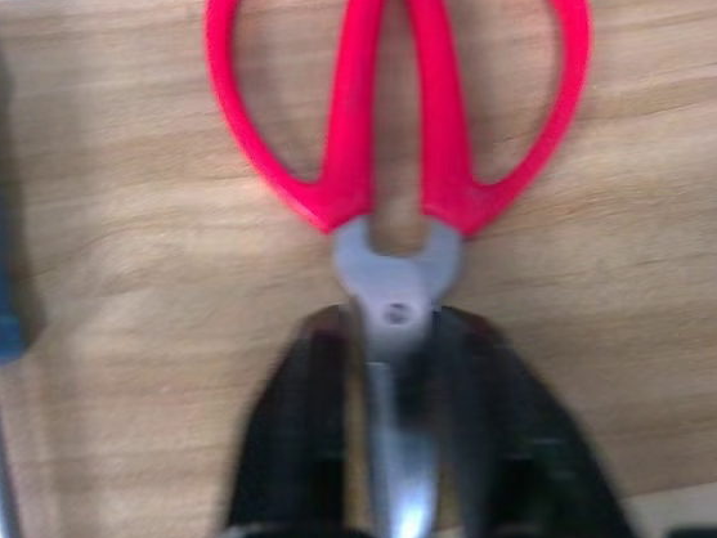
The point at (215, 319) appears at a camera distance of 11.3 cm.
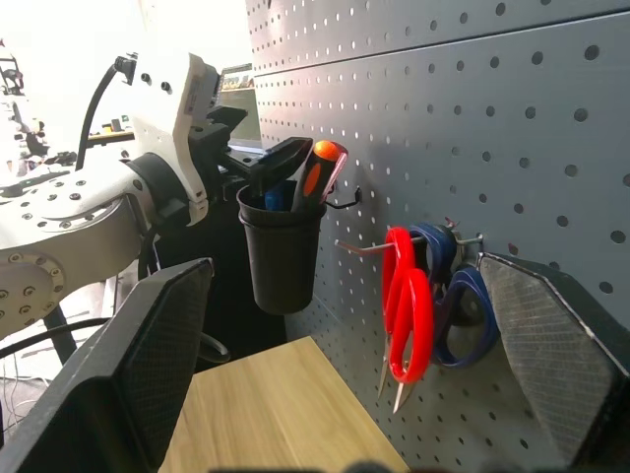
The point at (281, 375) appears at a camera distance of 53.8 cm.
